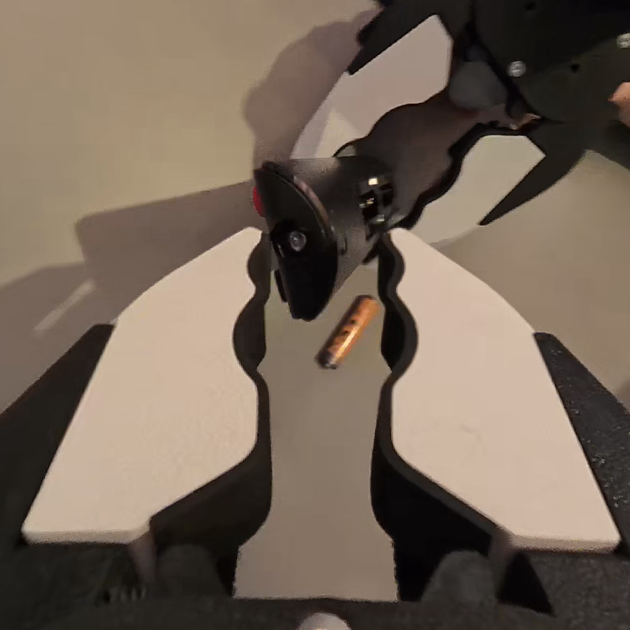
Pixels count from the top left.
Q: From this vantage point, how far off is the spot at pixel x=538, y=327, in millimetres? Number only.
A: 366
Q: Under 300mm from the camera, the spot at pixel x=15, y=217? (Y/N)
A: Y
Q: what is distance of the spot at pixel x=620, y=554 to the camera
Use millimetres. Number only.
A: 64
